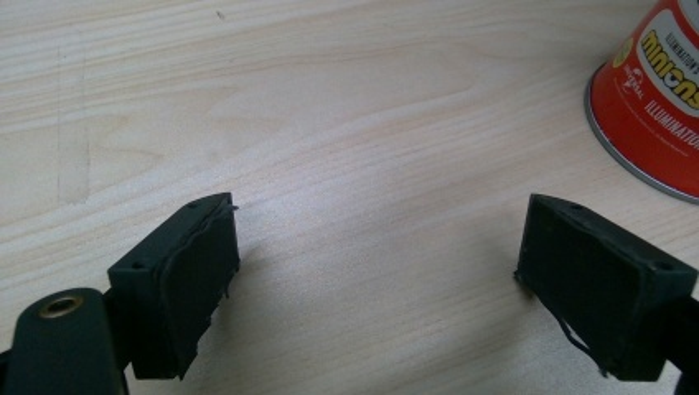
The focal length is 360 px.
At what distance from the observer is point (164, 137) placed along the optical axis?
12.5cm

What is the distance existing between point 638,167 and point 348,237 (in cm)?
9.7

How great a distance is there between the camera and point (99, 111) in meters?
0.13

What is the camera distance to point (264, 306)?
0.10 m

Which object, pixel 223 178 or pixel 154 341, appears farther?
pixel 223 178

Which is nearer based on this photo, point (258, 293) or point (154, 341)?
point (154, 341)

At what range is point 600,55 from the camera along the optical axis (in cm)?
14.4

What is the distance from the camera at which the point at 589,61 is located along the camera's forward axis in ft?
0.47

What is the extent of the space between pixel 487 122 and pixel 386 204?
50mm

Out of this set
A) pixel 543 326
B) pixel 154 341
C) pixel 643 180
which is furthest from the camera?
pixel 643 180

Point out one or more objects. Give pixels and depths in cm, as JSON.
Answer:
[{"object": "red crisp can", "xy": [655, 99], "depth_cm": 10.5}]

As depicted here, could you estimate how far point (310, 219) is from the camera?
0.11 m

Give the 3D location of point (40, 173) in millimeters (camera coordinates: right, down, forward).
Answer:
(-103, -8, 118)

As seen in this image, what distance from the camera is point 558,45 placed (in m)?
0.15

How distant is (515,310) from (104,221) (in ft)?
0.41

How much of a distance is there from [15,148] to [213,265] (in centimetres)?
10.2

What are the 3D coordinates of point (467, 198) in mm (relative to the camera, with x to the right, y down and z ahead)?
(37, 0, 113)

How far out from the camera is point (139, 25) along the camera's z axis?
6.00 inches
